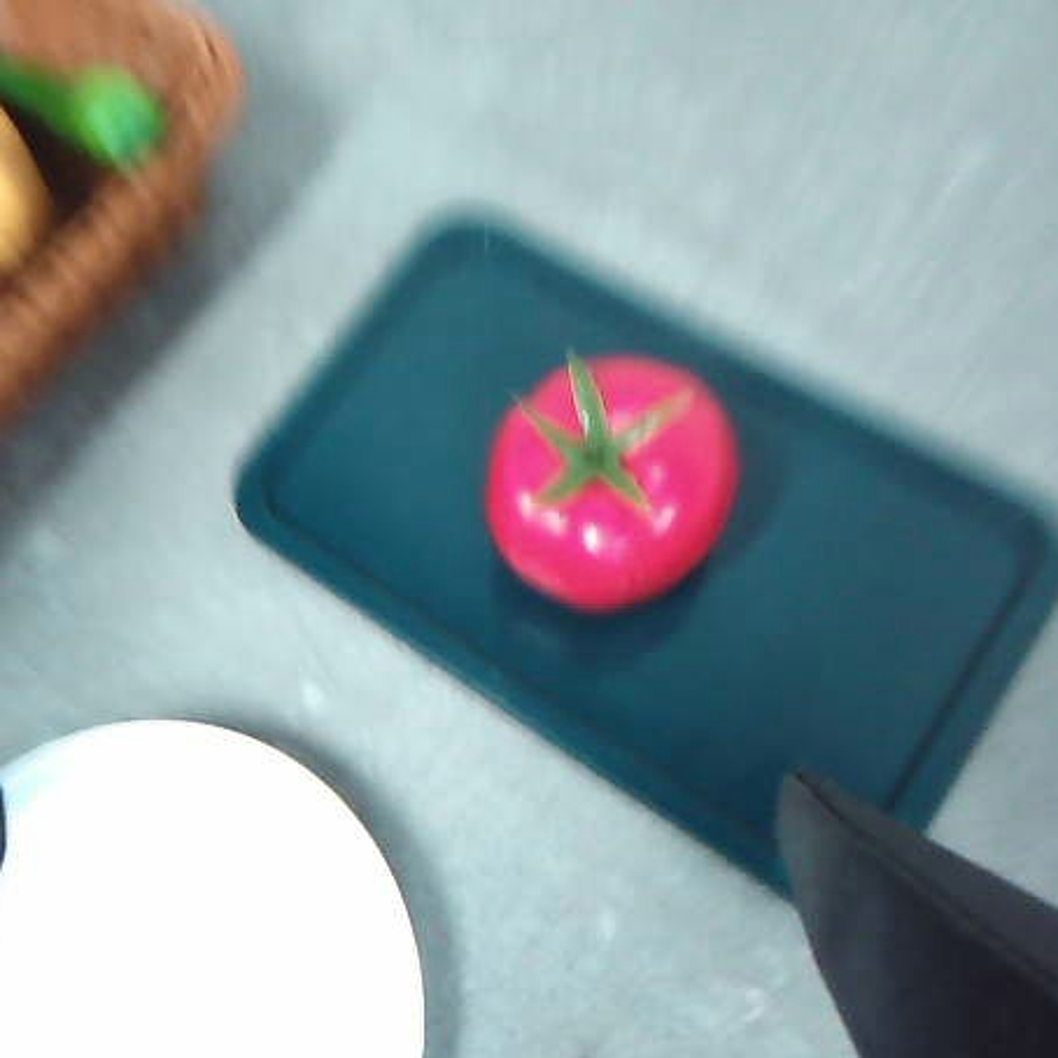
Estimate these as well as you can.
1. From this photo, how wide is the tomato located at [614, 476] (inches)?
about 3.2 in
